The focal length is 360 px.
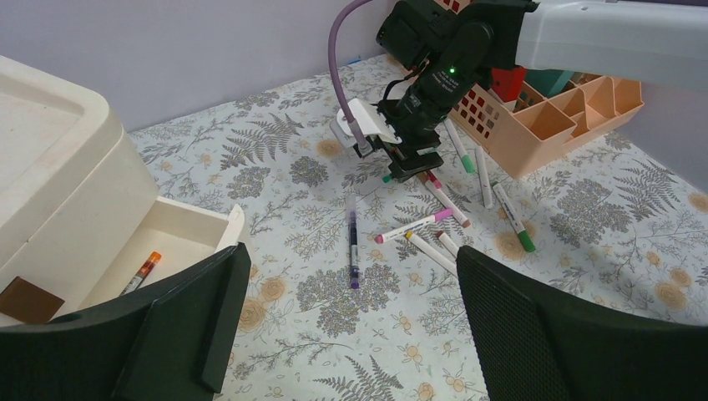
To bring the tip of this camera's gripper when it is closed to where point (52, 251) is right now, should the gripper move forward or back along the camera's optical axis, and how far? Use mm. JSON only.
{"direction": "forward", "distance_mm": 82}

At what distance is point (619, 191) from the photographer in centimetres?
58.8

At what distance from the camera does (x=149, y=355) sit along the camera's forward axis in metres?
0.08

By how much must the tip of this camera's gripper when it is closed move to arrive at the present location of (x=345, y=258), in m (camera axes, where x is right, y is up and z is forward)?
(-0.012, -0.053, 0.329)

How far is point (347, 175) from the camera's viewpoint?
22.05 inches

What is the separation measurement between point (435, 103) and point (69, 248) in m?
0.36

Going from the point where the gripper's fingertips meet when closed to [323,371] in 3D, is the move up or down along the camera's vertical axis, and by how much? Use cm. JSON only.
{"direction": "down", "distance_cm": 16.6}

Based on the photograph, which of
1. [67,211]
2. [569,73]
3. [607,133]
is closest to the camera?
[67,211]

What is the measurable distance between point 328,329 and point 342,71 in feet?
1.65

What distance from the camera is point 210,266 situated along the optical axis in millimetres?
114

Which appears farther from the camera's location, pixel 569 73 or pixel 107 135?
pixel 569 73

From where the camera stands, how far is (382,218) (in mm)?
521

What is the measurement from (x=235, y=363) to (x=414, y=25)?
0.41 meters

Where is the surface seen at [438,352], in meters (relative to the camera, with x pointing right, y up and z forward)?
(0.097, -0.174, 0.418)

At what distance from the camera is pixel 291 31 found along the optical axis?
60.9cm

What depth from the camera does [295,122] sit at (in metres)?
0.62

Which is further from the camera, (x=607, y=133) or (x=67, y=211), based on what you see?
(x=607, y=133)

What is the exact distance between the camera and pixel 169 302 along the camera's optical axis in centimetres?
8.7

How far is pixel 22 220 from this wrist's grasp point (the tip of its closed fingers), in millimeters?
201

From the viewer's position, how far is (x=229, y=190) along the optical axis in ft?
1.72

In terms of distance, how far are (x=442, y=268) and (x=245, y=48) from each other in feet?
1.52

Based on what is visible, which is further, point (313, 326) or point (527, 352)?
point (313, 326)

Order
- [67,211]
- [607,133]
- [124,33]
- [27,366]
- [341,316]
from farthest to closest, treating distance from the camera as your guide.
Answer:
[607,133] → [124,33] → [341,316] → [67,211] → [27,366]

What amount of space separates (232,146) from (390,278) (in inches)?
12.84

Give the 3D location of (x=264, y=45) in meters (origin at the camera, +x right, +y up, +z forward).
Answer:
(-0.153, 0.266, 0.599)

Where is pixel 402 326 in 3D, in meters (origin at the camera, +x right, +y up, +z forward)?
(0.057, -0.147, 0.432)

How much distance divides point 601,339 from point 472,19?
0.35 m
